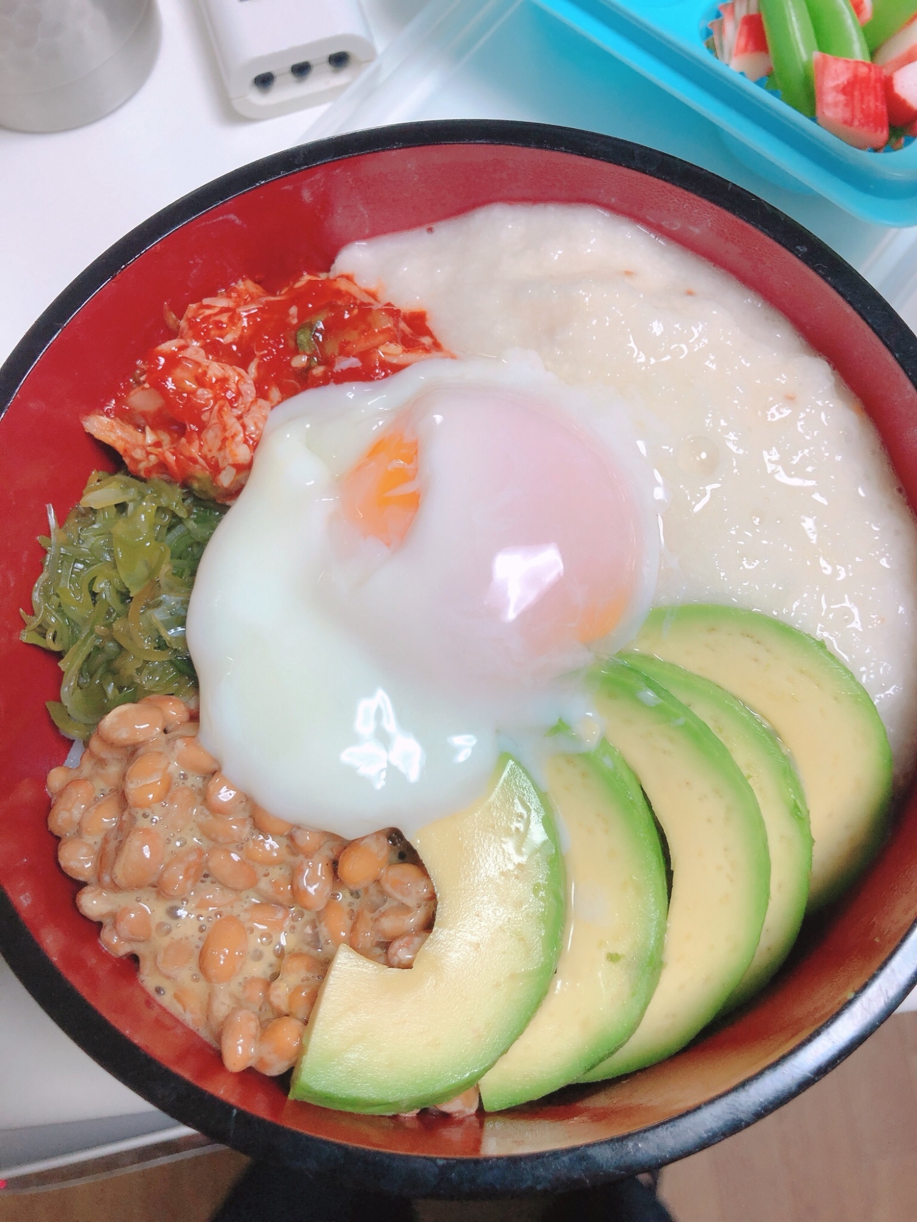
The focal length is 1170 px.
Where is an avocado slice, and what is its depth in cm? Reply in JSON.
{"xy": [697, 858], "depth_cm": 16.4}
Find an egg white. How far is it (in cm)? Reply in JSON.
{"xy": [330, 657], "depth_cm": 17.5}
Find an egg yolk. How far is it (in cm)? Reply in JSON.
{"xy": [501, 520], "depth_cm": 17.5}
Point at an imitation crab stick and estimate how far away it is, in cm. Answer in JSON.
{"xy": [851, 100], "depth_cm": 20.2}
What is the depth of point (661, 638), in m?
0.177
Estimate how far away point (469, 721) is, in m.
0.173
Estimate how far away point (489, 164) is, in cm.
19.1
